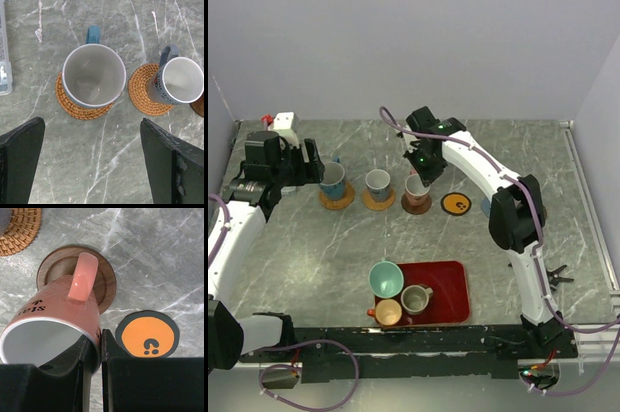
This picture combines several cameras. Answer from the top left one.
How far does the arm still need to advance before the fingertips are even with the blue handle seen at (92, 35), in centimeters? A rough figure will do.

17 cm.

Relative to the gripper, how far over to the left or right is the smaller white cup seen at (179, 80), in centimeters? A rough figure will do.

Right: 14 cm.

